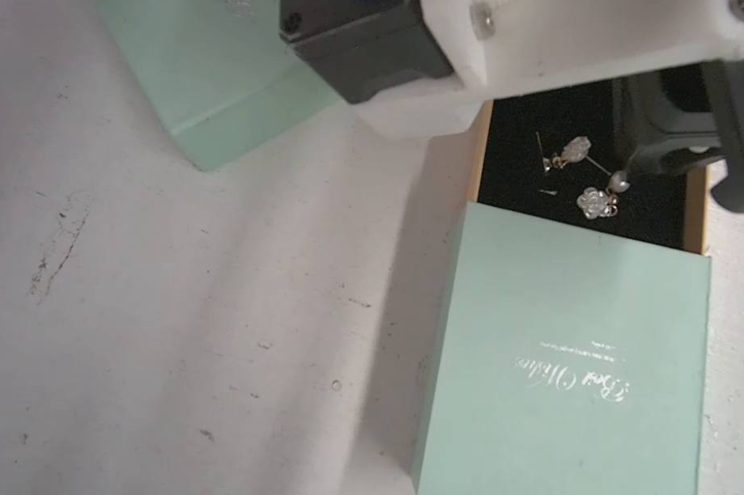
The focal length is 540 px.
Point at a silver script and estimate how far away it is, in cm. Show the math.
Pixel: (571, 378)
Opposite edges: (522, 370), (628, 390)
Size in pixels = √((628 − 522)² + (390 − 370)²) = 108 px
True size ≈ 3.6 cm
Distance = focal length × true size / size in pixels = 540 × 3.6 / 108 = 18.0 cm
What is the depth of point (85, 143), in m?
0.20
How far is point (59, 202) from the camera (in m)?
0.20
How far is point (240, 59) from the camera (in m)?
0.18
